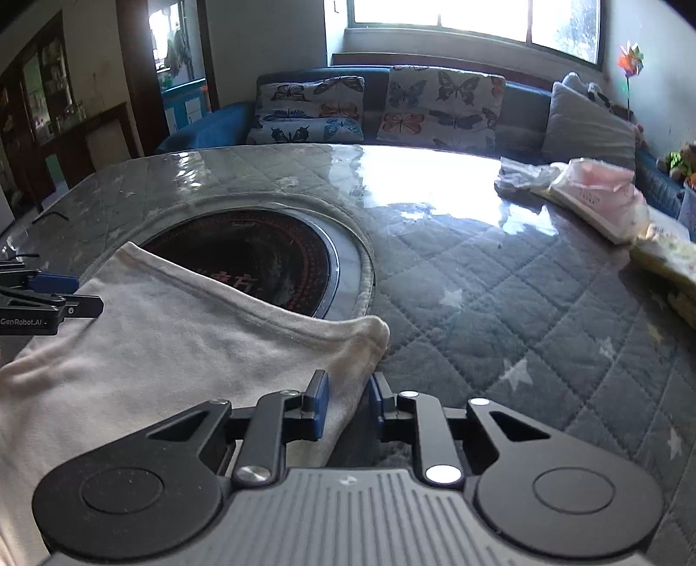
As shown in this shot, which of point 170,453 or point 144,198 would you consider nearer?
point 170,453

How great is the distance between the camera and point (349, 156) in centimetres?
42.9

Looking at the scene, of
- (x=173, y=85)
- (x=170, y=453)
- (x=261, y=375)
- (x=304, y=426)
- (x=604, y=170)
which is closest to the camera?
(x=170, y=453)

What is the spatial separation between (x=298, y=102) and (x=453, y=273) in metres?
1.65

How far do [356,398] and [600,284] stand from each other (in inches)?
9.55

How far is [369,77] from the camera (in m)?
1.42

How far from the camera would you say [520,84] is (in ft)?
4.58

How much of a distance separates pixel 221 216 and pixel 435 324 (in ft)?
0.83

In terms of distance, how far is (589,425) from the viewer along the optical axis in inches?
5.57

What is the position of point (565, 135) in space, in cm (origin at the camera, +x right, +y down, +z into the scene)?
(113.0, -86.9, 123.7)

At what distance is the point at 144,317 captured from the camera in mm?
217

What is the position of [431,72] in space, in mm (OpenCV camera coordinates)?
(416, -1159, 1297)

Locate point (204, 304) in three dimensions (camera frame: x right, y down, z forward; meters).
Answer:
(-0.108, 0.002, 0.224)

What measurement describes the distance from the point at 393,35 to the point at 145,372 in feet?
8.29

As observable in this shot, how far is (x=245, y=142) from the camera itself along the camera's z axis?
4.968 feet

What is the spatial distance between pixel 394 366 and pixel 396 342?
0.02 metres

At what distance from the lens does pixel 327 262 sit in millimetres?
259

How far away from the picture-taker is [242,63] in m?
1.55

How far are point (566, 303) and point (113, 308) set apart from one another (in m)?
0.38

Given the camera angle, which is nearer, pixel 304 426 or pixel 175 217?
pixel 304 426

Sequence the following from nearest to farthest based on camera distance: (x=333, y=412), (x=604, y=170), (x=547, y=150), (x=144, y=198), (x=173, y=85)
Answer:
(x=333, y=412) → (x=604, y=170) → (x=144, y=198) → (x=547, y=150) → (x=173, y=85)

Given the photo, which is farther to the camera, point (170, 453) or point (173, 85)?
point (173, 85)

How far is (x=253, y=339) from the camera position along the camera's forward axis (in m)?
0.20
